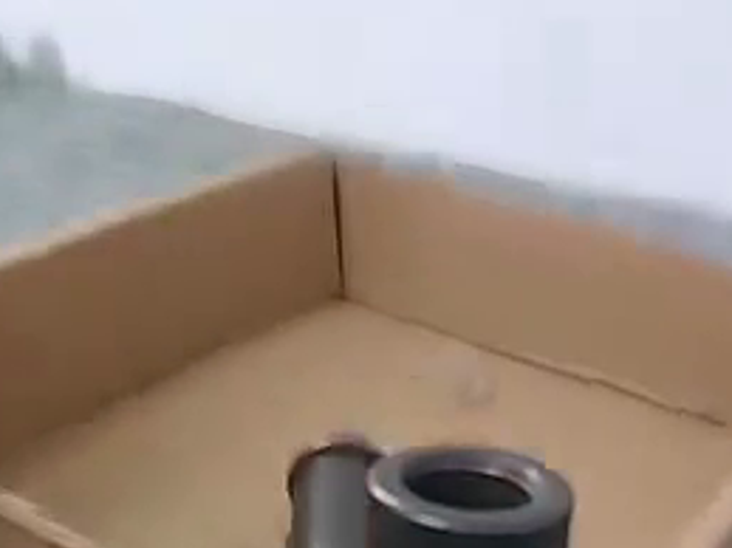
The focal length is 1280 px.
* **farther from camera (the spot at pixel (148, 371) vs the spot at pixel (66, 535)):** the spot at pixel (148, 371)
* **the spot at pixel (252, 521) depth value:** 9.5 inches
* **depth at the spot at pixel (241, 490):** 10.0 inches
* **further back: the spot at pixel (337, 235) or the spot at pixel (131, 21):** the spot at pixel (131, 21)
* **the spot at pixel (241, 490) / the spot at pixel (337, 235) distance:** 3.5 inches
